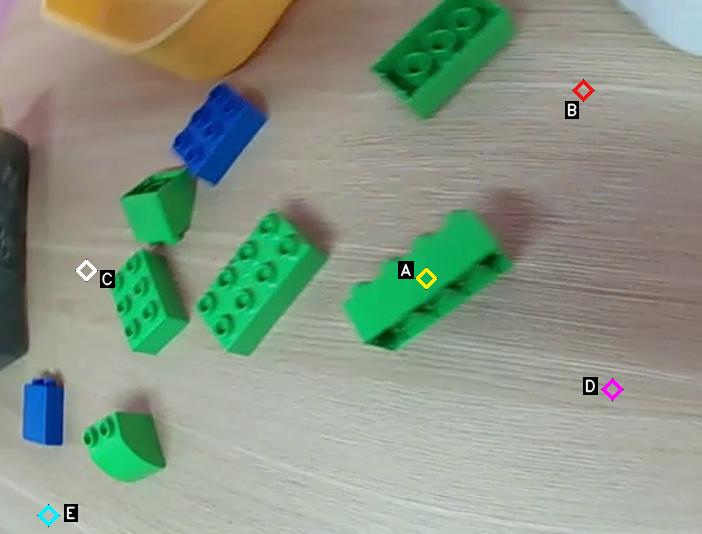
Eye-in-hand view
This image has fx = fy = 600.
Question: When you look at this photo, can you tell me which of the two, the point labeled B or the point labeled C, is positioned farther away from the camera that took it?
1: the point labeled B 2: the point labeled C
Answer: 2: the point labeled C

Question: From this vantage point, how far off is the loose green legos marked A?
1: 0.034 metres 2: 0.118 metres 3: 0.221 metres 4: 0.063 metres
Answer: 3: 0.221 metres

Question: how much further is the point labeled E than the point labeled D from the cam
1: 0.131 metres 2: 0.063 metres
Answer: 1: 0.131 metres

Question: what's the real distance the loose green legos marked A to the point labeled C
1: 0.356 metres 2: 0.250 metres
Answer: 2: 0.250 metres

